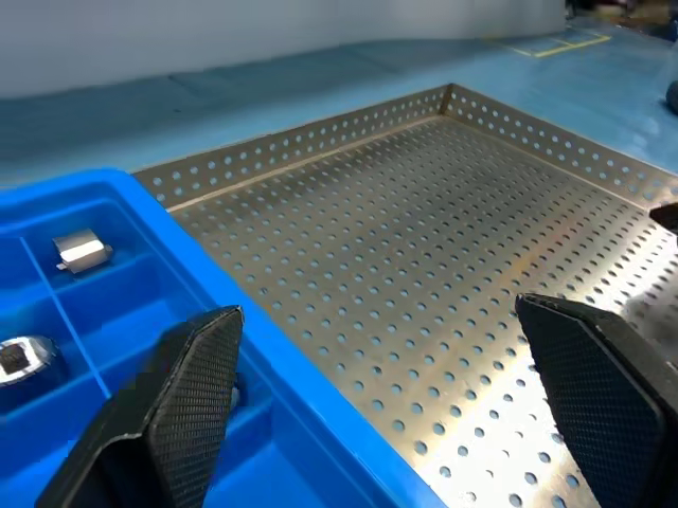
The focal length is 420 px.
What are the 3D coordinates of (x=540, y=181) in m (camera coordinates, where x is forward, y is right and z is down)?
(0.442, 0.215, -0.083)

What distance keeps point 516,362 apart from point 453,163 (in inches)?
9.97

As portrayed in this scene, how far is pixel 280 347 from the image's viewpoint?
181 millimetres

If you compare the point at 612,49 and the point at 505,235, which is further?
the point at 612,49

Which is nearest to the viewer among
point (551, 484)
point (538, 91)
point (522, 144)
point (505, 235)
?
point (551, 484)

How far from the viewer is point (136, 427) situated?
0.198ft

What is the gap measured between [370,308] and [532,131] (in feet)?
1.117

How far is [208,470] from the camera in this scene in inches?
3.19

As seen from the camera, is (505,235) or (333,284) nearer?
(333,284)

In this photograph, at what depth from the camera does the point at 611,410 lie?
0.233ft

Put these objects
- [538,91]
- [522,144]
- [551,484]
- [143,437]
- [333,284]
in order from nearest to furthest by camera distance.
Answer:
1. [143,437]
2. [551,484]
3. [333,284]
4. [522,144]
5. [538,91]

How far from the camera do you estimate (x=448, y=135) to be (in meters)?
0.500

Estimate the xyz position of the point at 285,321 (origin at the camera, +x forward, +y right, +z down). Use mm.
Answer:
(256, -33, 38)

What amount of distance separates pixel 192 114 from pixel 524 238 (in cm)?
37.7

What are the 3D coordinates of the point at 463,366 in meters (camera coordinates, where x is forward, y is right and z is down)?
(0.248, 0.074, 0.064)

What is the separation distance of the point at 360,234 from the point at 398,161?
13.9cm

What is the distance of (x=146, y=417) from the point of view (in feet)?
0.203

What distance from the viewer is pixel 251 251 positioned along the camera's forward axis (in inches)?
11.85

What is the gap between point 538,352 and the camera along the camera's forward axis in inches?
3.79

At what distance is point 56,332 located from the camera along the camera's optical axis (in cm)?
21.4

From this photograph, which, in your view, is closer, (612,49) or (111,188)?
(111,188)

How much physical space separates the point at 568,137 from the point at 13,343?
1.674 feet

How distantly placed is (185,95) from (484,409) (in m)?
0.483
